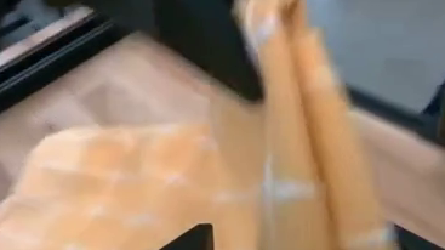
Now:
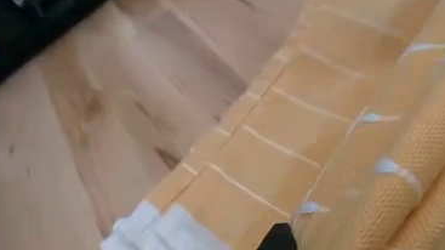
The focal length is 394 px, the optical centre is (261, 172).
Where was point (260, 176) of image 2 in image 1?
out of view
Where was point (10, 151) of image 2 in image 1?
out of view
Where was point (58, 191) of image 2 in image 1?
out of view
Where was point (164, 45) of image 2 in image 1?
out of view
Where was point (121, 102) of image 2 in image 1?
out of view
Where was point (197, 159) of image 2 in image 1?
out of view
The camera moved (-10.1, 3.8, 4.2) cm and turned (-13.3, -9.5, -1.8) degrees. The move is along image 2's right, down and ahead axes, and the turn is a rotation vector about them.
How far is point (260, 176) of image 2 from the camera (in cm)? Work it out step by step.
Match in image 1: out of view, so can't triangulate
Depth by eye ≈ 23.4 cm
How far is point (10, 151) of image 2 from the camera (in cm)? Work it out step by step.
Match in image 1: out of view, so can't triangulate
Depth by eye ≈ 33.5 cm
